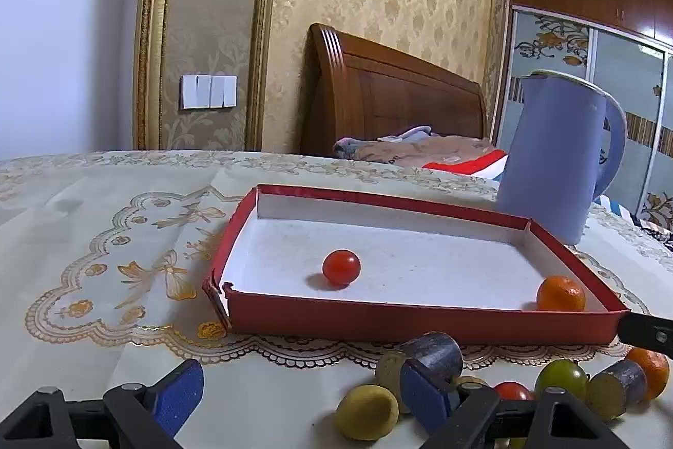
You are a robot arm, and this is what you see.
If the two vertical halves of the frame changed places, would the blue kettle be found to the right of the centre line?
no
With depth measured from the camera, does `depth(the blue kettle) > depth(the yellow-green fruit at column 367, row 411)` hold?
yes
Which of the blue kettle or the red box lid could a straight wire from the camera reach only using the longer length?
the blue kettle
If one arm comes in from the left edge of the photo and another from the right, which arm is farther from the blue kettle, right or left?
left
